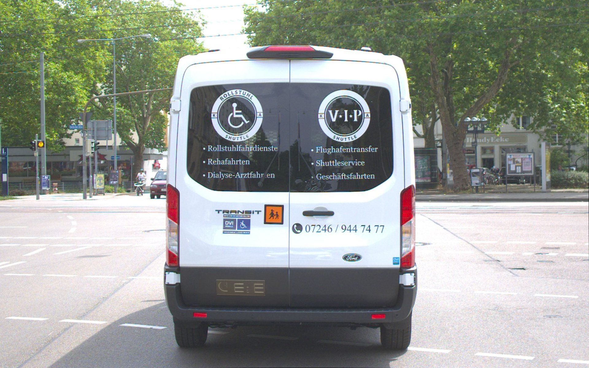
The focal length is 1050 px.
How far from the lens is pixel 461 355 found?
880 centimetres

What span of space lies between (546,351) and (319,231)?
2605 millimetres

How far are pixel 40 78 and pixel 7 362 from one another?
6213 cm

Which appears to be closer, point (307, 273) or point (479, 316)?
point (307, 273)

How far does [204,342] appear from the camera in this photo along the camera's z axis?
8.52 meters

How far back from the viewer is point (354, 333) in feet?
28.3

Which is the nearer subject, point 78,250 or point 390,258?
point 390,258

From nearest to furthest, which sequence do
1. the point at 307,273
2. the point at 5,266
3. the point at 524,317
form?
the point at 307,273
the point at 524,317
the point at 5,266

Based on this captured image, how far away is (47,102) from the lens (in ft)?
231

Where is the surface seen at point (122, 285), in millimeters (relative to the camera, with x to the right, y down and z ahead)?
(-2232, 1365, 13796)

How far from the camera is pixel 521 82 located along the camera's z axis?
61.5 metres

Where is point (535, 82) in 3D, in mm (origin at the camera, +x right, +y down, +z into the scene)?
(14219, -5673, 61537)

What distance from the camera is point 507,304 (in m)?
11.7

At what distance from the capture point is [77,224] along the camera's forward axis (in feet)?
91.3

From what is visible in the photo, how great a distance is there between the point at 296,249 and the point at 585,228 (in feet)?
50.7

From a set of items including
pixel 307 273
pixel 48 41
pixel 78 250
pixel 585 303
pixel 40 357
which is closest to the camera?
pixel 307 273

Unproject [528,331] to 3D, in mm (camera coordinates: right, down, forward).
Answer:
(2270, 1446, 10119)

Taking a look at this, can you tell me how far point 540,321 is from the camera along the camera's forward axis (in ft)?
34.6

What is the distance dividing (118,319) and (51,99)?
6655 cm

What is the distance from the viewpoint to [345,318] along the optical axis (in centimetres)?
767

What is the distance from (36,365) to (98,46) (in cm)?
6998

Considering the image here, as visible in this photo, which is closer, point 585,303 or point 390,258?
point 390,258

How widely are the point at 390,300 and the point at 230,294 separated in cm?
119
